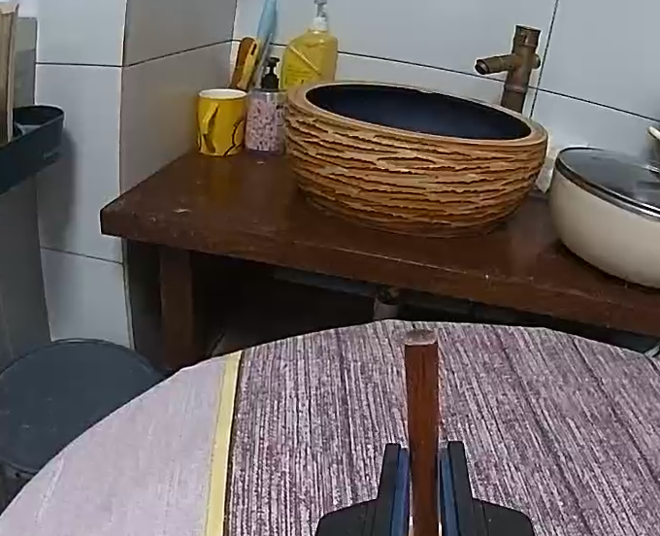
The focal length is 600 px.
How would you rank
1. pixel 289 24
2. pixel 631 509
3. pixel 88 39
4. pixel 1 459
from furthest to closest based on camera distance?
pixel 289 24 → pixel 88 39 → pixel 1 459 → pixel 631 509

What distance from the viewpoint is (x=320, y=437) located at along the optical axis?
1.377 feet

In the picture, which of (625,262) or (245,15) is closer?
(625,262)

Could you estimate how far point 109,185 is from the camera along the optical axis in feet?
2.741

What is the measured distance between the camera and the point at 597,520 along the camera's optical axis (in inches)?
14.27

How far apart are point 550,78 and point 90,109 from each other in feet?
2.590

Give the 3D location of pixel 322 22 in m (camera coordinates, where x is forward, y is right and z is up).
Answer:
(1.013, -0.025, 0.441)

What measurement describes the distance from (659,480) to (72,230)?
2.808 ft

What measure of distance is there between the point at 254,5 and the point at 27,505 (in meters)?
0.982

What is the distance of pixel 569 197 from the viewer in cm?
73.0

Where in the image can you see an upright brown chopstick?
(424, 391)

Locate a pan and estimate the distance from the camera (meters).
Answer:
(643, 226), 0.650 meters

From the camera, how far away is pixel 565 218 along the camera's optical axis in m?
0.745

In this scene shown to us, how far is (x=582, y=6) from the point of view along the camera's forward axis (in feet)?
3.090

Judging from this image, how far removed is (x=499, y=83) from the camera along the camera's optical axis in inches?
40.92

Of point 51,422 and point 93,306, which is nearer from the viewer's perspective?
point 51,422

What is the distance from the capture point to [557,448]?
43.3 centimetres

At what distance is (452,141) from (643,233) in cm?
26.1

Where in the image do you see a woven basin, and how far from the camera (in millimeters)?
(419, 158), 694 millimeters

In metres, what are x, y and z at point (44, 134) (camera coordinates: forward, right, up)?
(0.706, -0.380, 0.176)
